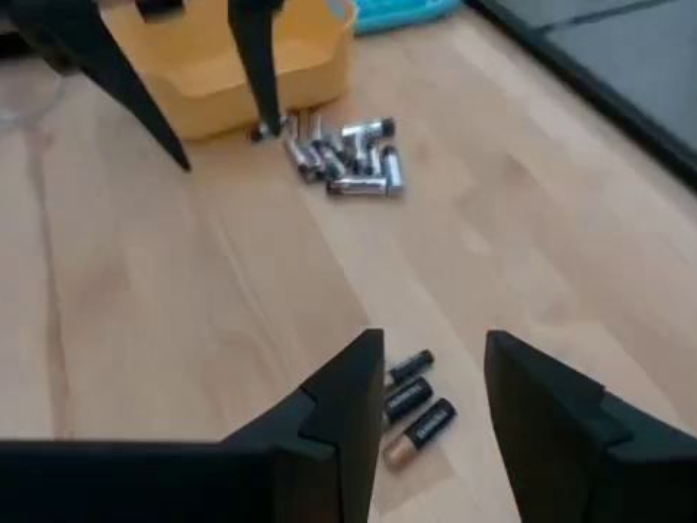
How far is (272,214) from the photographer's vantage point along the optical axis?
36.4cm

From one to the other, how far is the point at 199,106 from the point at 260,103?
19.4cm

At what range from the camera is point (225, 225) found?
359 mm

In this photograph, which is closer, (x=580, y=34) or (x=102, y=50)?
(x=102, y=50)

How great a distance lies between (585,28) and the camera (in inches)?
79.10

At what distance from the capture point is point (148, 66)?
1.479ft

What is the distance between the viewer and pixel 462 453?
0.252m

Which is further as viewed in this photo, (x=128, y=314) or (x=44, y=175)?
(x=44, y=175)

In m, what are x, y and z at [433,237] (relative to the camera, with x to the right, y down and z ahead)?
(0.063, -0.018, 0.343)

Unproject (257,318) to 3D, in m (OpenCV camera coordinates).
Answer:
(-0.058, 0.037, 0.310)

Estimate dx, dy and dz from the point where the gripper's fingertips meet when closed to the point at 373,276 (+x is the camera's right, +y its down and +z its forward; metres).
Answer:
(-0.003, -0.009, 0.217)

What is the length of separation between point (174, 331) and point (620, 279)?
0.990ft

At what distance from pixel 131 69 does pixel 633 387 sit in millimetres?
309

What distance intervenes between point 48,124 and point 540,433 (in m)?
0.493

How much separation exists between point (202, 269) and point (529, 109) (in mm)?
321

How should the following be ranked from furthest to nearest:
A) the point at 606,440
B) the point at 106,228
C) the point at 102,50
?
the point at 106,228 → the point at 102,50 → the point at 606,440

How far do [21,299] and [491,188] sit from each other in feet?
1.127

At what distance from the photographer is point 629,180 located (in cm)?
36.7

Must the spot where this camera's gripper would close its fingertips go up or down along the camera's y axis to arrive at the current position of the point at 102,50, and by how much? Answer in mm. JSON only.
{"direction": "up", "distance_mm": 101}

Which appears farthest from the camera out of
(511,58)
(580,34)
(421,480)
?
(580,34)

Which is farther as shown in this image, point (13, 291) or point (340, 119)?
point (340, 119)

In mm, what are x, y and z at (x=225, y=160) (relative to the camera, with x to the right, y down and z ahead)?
(-101, -84, 402)

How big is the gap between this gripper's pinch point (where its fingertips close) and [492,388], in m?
0.017

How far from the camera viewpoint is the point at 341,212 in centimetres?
36.1

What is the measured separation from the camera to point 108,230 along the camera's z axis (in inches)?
14.25

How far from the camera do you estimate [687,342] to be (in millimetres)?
281

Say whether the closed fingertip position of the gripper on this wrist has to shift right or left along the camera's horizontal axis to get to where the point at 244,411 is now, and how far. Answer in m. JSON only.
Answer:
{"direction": "left", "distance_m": 0.079}
